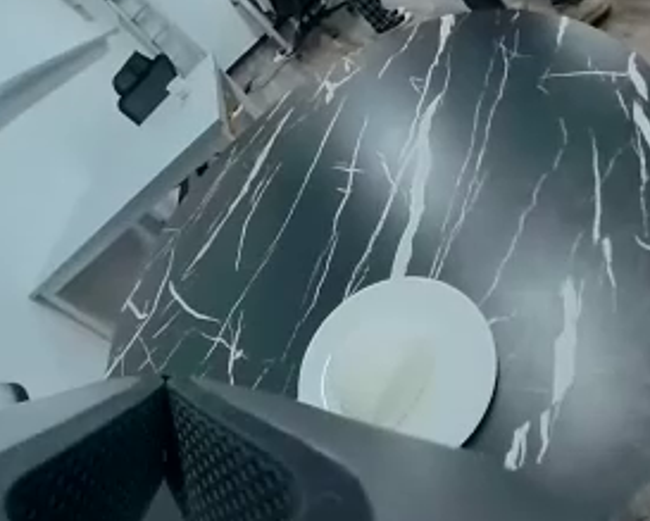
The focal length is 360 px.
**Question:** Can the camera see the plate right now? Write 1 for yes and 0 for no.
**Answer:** 1

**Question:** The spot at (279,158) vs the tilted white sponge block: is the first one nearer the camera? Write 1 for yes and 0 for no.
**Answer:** Tilted white sponge block not found

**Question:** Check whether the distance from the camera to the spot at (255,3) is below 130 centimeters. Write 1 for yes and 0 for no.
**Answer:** 0

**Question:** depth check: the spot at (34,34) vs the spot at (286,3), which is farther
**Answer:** spot at (286,3)

